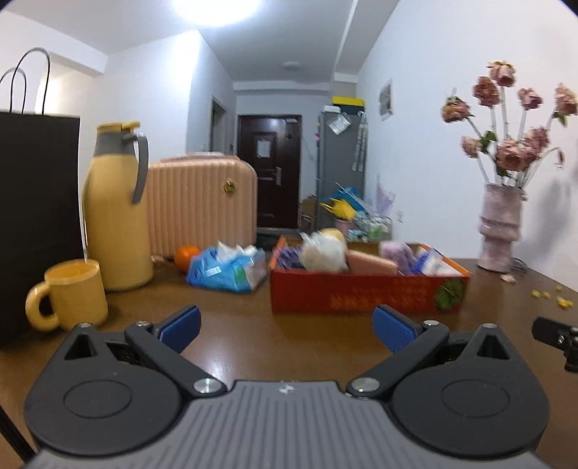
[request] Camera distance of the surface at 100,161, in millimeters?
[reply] Somewhere near 385 millimeters.
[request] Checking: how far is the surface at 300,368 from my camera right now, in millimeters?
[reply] The camera is 273 millimeters from the surface at 300,368.
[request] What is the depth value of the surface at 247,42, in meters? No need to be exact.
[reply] Depth: 2.72 meters.
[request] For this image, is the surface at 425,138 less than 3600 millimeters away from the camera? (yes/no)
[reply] yes
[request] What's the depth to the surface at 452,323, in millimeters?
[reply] Close to 355 millimeters.
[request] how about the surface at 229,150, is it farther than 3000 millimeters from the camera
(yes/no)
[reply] yes
